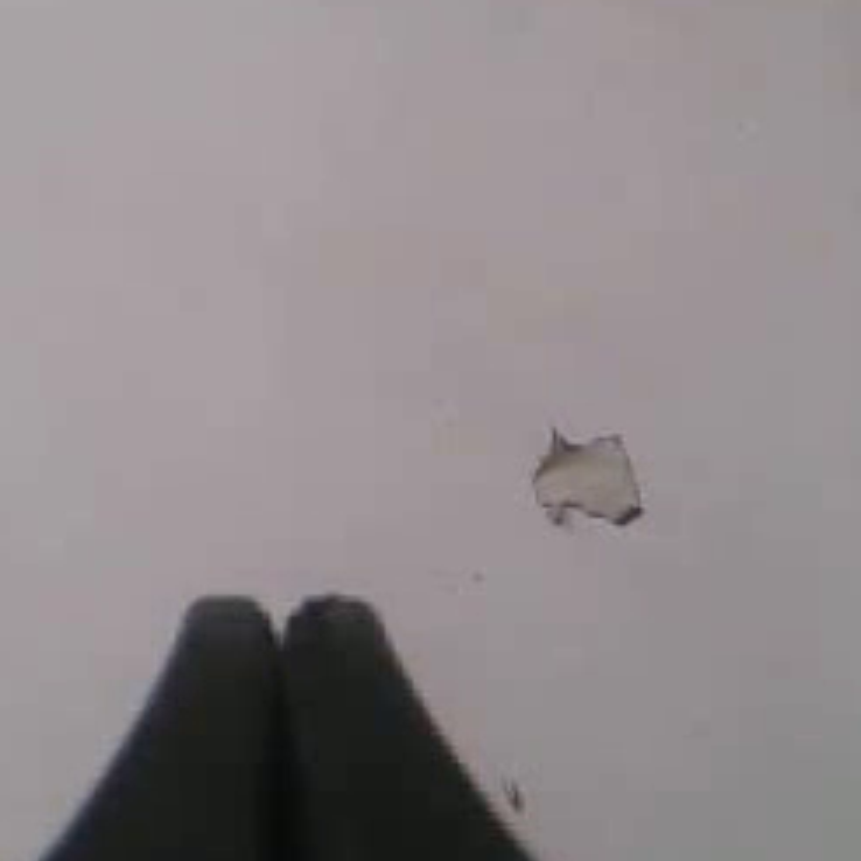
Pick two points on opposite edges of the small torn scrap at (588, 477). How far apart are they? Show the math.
Real size ≈ 2.0 cm
Edge pixels: (533, 477), (635, 477)
Size in pixels = 635 - 533 = 102 px
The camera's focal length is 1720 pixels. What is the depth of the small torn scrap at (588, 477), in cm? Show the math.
Depth = focal length * real size / size in pixels = 1720 * 2.0 / 102 = 33.7 cm
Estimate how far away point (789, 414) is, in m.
0.340
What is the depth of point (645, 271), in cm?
36.4
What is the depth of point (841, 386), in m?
0.349
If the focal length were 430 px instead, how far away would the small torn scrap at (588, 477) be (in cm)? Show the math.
Depth = focal length * real size / size in pixels = 430 * 2.0 / 102 = 8.4 cm
